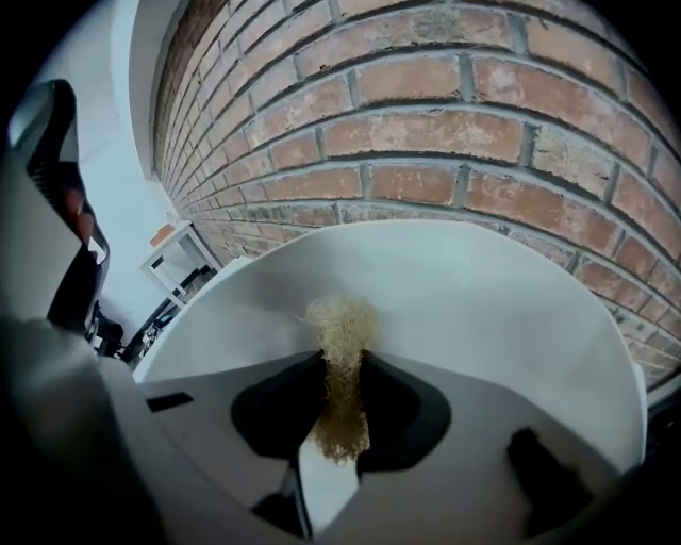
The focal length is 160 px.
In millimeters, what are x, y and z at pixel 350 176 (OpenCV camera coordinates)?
(11, -134, 202)

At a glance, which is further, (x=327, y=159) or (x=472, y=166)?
(x=327, y=159)

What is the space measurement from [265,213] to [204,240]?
1.352 metres

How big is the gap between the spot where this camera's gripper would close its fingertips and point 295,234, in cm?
31.4

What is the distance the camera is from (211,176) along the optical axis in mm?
405

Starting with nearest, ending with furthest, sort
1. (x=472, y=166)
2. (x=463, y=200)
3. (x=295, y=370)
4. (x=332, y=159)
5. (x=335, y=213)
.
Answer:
(x=295, y=370) → (x=472, y=166) → (x=463, y=200) → (x=332, y=159) → (x=335, y=213)

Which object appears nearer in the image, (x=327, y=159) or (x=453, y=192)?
(x=453, y=192)

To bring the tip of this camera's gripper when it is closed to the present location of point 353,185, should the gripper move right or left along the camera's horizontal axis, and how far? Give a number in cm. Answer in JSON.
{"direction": "right", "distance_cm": 2.3}

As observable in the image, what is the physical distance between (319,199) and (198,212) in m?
1.054

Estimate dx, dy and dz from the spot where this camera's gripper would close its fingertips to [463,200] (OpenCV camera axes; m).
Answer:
(0.141, -0.133, 0.039)

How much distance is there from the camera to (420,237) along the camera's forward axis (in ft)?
0.370

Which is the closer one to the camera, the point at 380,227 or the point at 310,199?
the point at 380,227

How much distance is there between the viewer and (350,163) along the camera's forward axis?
19.0 cm

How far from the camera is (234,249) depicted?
29.98 inches

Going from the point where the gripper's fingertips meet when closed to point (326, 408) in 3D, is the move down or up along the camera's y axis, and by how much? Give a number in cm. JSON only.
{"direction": "down", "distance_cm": 4.4}

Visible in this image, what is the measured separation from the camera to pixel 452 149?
0.120 meters

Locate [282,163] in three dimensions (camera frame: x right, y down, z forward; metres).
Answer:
(-0.108, -0.196, 0.246)

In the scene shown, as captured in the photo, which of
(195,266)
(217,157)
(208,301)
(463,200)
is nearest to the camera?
(208,301)

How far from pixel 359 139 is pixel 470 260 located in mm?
184

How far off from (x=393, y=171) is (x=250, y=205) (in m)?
0.393

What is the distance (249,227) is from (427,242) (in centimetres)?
54.5

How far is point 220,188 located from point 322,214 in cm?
43.8

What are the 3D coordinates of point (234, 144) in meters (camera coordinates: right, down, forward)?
(-0.245, -0.292, 0.265)

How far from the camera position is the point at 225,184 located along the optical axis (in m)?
0.394

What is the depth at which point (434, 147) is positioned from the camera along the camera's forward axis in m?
0.130

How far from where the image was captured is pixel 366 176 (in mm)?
191

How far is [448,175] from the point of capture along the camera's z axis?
13.9 centimetres
